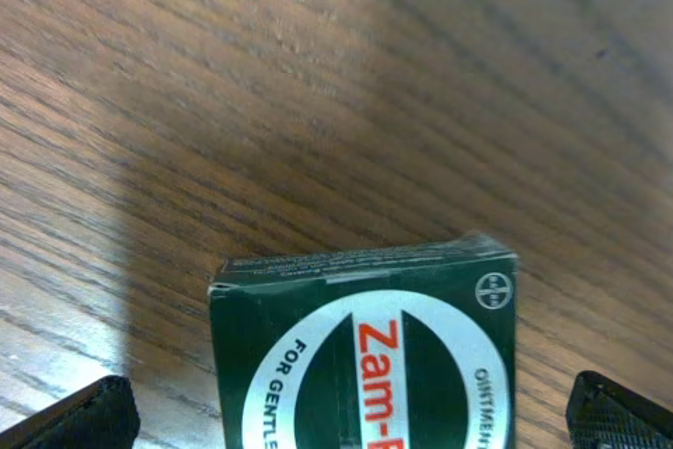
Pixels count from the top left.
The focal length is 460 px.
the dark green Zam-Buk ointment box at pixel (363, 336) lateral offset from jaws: right: 5 mm
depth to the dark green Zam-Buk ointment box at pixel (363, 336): 89 mm
